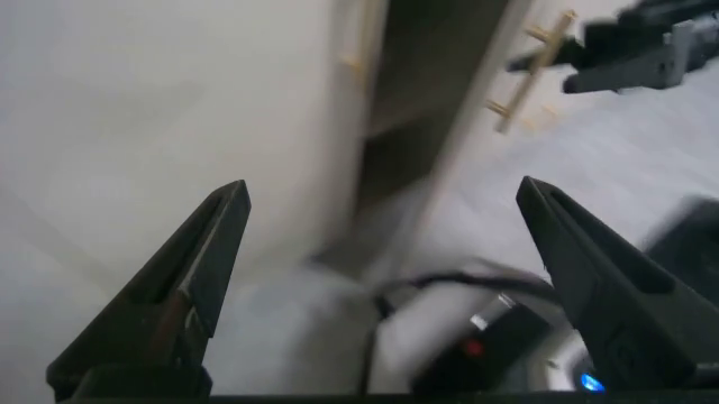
The distance from the camera to point (311, 49) is 0.432 meters.
The estimated depth of point (214, 117) from the camera is 0.426 meters.
The direct distance between point (130, 166) and point (108, 226) works out to 0.102 meters.
Straight-line distance, point (317, 302) to point (294, 111): 0.518 meters.
The depth of point (108, 226) is 0.454 meters.
Of the pair point (130, 166) and point (294, 111), the one farther out is point (294, 111).
Point (317, 302) has a depth from the camera of 0.873 meters.
